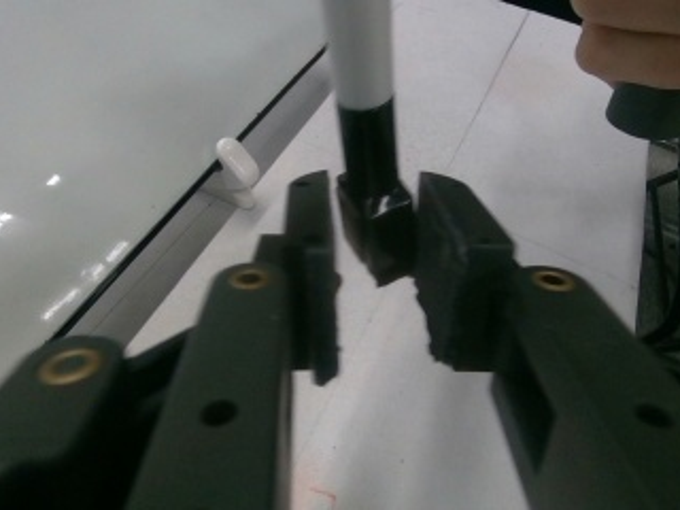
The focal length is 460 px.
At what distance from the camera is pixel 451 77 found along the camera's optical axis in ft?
1.04

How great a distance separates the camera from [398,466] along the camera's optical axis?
0.16 meters

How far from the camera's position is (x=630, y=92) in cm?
12.2

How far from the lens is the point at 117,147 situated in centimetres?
16.6

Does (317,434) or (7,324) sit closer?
(7,324)

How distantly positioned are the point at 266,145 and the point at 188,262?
0.09m

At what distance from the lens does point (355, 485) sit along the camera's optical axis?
157 mm

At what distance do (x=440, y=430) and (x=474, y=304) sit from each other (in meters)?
0.10

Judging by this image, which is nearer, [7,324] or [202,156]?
[7,324]

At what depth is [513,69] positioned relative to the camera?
1.099ft

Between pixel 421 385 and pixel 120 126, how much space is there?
149 millimetres

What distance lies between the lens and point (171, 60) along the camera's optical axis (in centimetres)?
18.4

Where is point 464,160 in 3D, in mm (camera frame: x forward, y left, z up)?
(267, -72, 55)

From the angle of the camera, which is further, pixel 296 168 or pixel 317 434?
pixel 296 168

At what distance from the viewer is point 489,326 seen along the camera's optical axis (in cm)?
8.8

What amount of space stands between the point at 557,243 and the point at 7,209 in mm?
234

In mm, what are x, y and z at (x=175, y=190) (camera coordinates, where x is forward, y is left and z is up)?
(184, 65, 26)

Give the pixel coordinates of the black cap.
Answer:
(375, 209)
